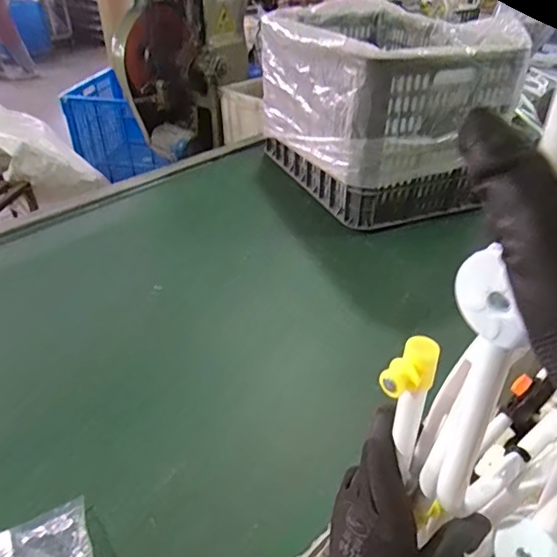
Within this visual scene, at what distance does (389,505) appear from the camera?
0.328 m

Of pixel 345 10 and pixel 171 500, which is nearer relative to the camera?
pixel 171 500

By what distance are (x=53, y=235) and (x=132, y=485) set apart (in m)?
0.706

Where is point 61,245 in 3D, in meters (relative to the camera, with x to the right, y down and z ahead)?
(-0.491, -0.076, 1.148)

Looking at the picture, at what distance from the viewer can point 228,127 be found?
6.740ft

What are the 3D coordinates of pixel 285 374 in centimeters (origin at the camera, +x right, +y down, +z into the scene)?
(1.2, 16.2, 85.6)

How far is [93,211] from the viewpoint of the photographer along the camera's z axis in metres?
1.250

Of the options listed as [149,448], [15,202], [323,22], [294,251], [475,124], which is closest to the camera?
[475,124]

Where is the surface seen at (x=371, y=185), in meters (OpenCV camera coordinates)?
(0.207, -0.207, 1.118)

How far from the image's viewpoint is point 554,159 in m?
0.184

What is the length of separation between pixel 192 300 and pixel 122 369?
0.637 feet

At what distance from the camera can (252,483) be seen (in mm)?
679

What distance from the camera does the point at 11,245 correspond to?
1.156 metres

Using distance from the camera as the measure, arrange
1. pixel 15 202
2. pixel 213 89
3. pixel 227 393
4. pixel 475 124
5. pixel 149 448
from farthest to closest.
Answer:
pixel 213 89 > pixel 15 202 > pixel 227 393 > pixel 149 448 > pixel 475 124

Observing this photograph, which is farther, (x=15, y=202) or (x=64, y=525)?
(x=15, y=202)

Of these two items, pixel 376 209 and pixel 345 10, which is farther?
pixel 345 10

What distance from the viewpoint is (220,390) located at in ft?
2.713

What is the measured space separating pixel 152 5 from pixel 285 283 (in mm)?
1388

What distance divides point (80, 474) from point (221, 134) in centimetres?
171.3

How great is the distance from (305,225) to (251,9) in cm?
137.5

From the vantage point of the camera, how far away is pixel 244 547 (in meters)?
0.606

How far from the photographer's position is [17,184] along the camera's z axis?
6.244ft

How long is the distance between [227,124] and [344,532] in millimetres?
1891
